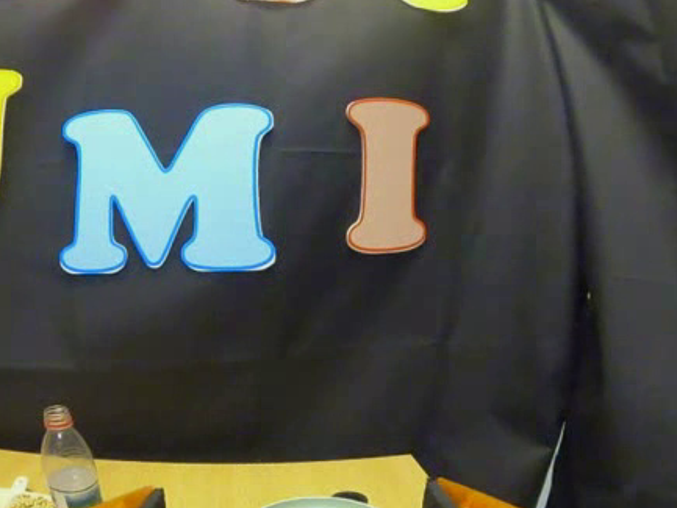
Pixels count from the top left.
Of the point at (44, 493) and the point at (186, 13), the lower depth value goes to the point at (44, 493).
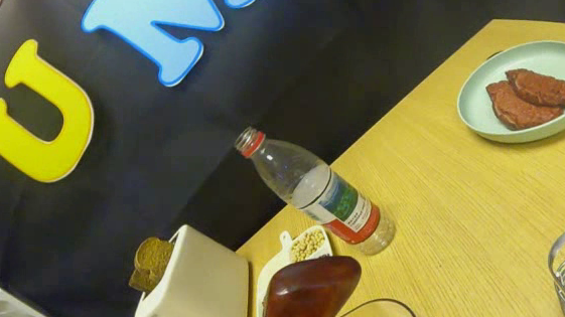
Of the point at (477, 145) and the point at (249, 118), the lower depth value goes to the point at (477, 145).
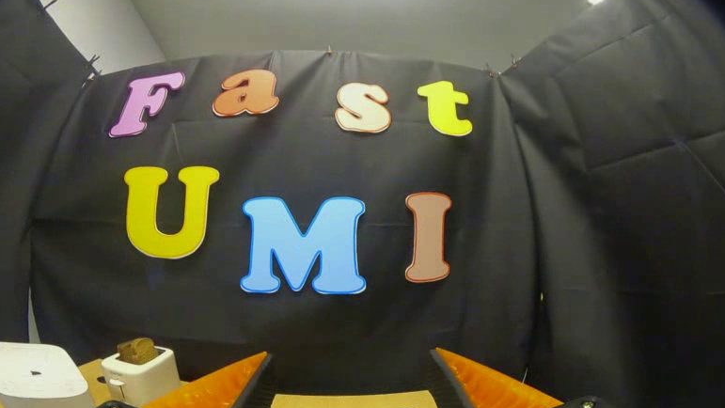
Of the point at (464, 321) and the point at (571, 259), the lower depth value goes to the point at (571, 259).
